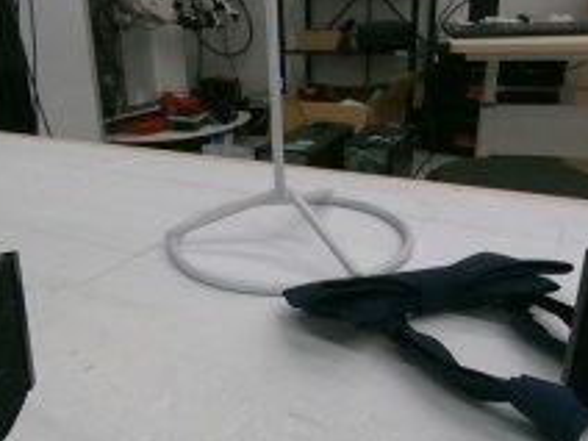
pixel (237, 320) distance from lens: 26 cm
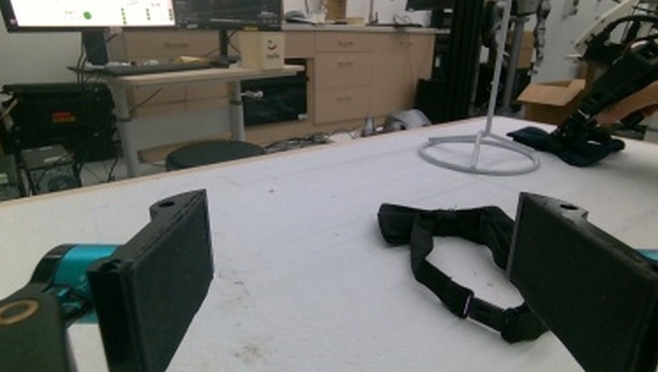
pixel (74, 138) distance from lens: 211 cm
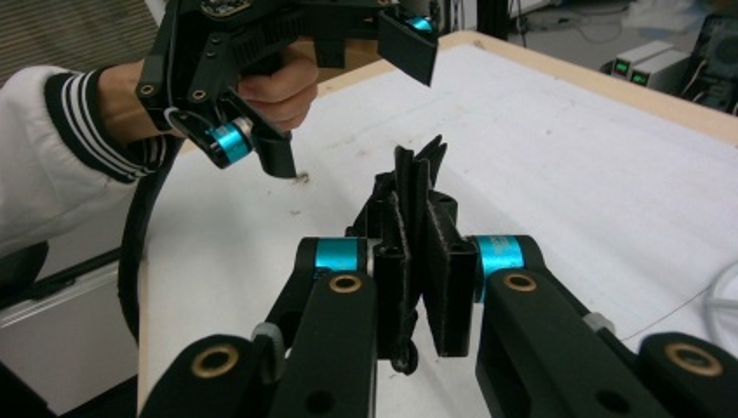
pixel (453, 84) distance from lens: 51 cm
